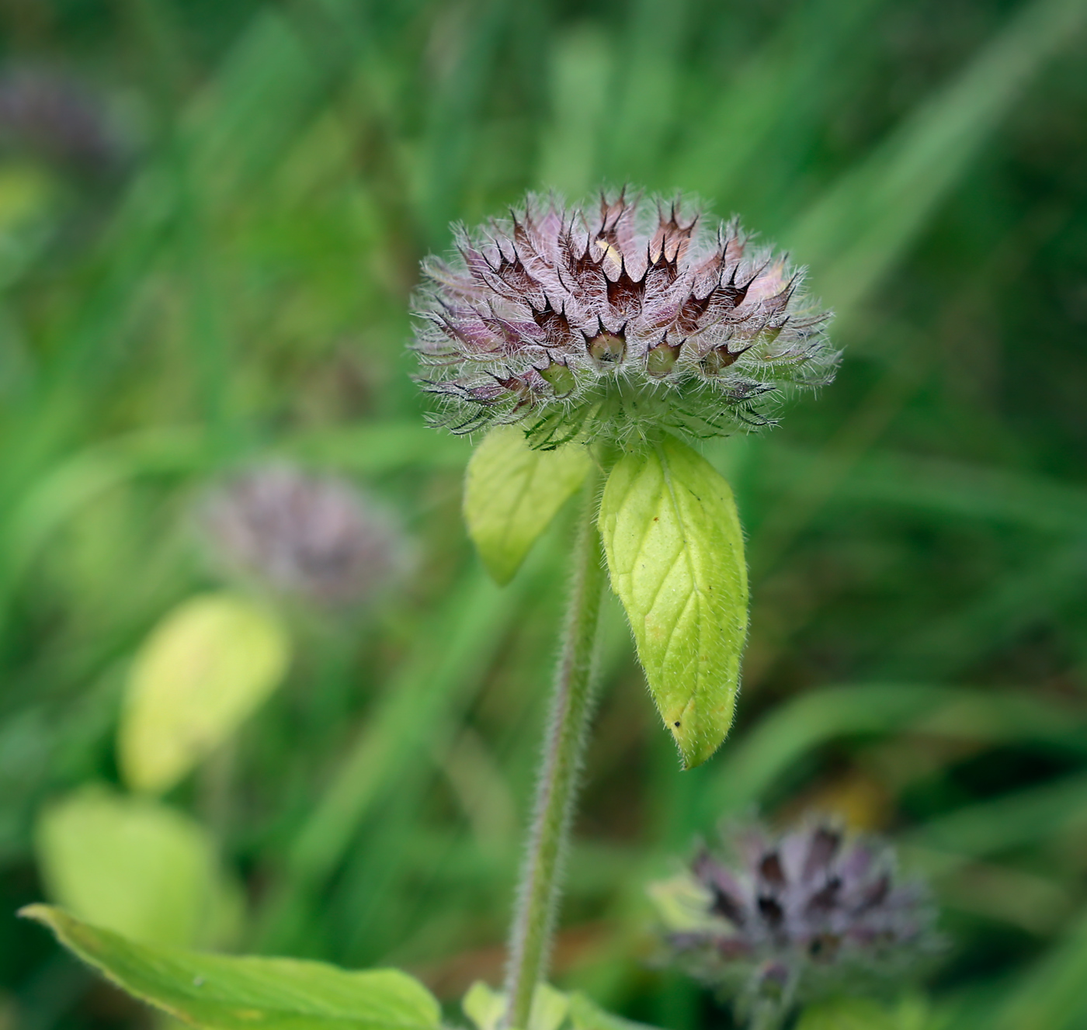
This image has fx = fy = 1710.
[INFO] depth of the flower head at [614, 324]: 0.106 metres
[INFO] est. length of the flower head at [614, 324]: 0.026 metres
